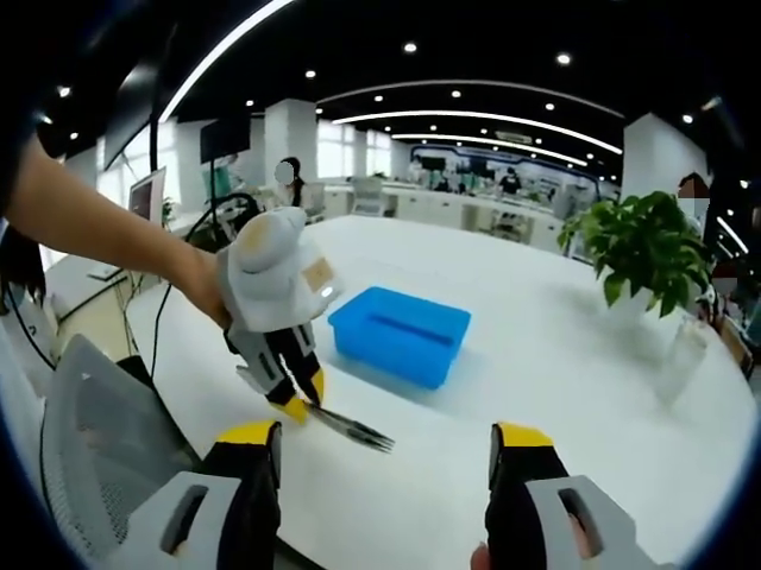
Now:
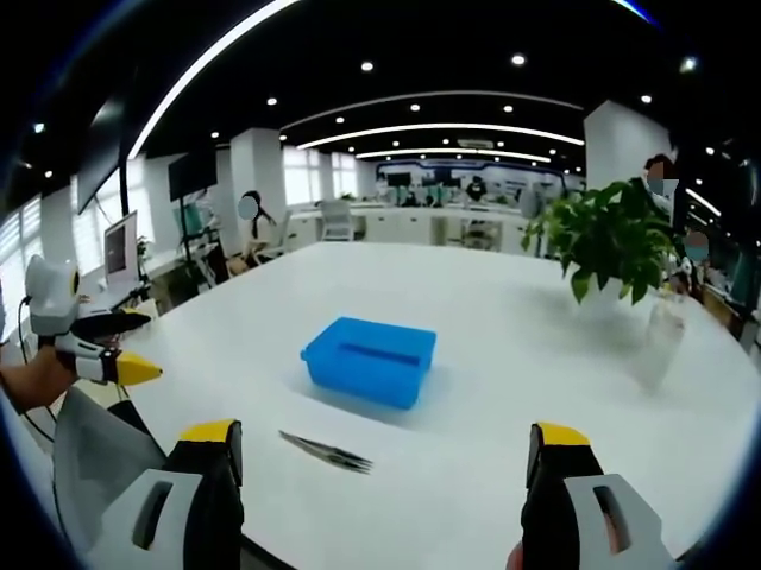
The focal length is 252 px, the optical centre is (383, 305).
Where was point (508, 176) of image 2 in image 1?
[543, 174]
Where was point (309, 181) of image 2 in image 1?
[343, 156]
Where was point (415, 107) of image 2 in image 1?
[456, 94]
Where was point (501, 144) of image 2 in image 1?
[539, 141]
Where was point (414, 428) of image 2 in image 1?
[439, 409]
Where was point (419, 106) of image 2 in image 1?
[460, 93]
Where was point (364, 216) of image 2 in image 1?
[396, 196]
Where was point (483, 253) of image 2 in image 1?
[517, 245]
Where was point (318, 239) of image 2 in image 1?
[347, 212]
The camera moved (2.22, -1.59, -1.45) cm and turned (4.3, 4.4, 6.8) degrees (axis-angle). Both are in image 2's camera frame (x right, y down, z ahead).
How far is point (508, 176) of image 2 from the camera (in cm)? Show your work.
Same point in image 1: (543, 174)
Lens distortion: too large to triangulate
Estimated depth ≈ 448.9 cm
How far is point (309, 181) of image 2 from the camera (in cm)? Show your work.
Same point in image 1: (343, 156)
Lens distortion: too large to triangulate
Estimated depth ≈ 517.7 cm
